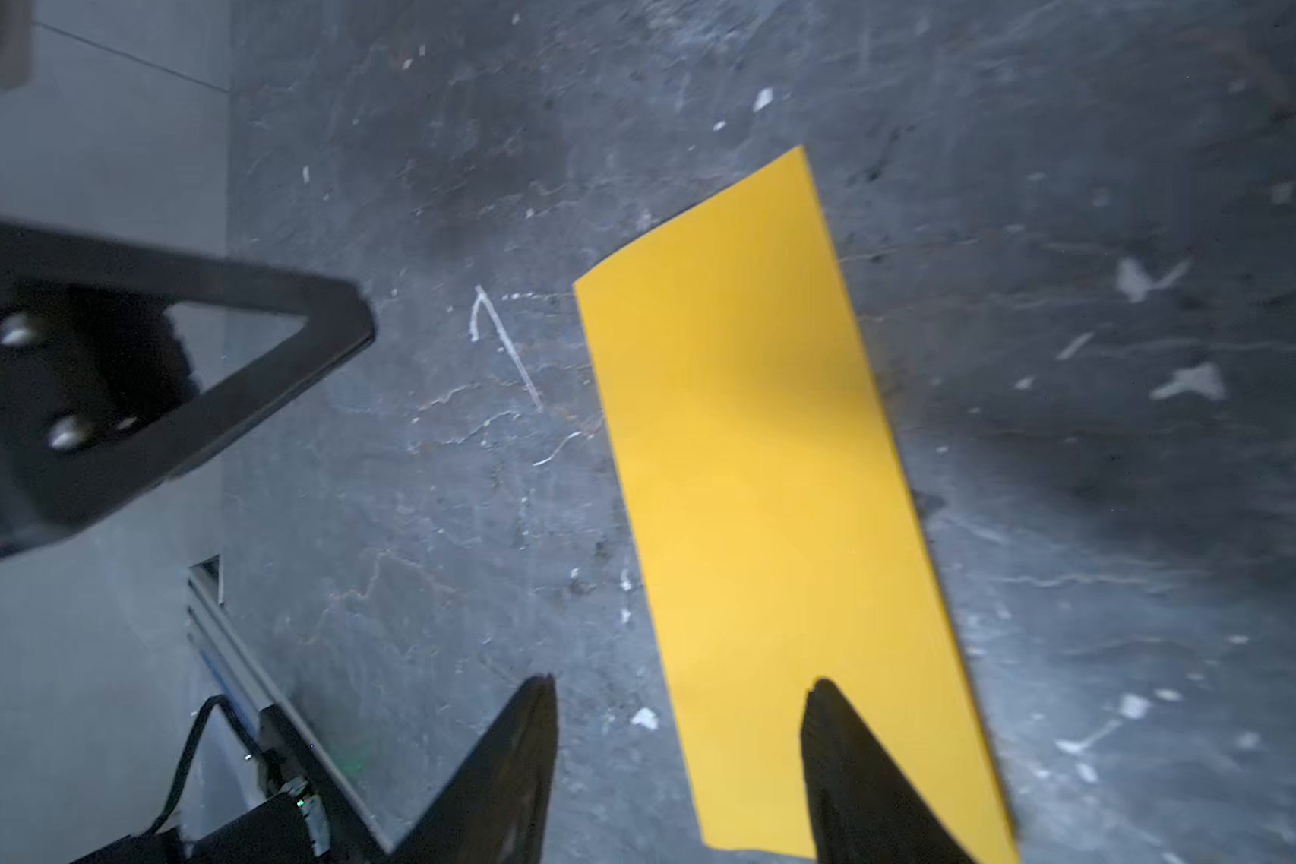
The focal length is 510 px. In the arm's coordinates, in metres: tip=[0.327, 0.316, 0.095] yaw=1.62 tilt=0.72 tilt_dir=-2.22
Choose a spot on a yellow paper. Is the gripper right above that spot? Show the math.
Yellow paper: pixel (783, 558)
Where the gripper would land: (817, 572)
Offset right in the image ≈ -0.012 m
Offset up in the image ≈ 0.003 m
Image right, in the arm's axes = (cos(yaw), sin(yaw)) = (cos(1.62), sin(1.62)) = (-0.049, 0.999)
Image up, in the arm's axes = (-sin(yaw), cos(yaw)) = (-0.999, -0.049)
Move = offset right × image right + offset up × image up = -0.012 × (-0.049, 0.999) + 0.003 × (-0.999, -0.049) = (-0.002, -0.012) m
Target = tip + move = (0.327, 0.316) + (-0.002, -0.012) = (0.325, 0.304) m
Length of the move = √((-0.002)² + (-0.012)²) = 0.012 m
Lined up (within 0.02 m)? 0.012 < 0.02, so yes
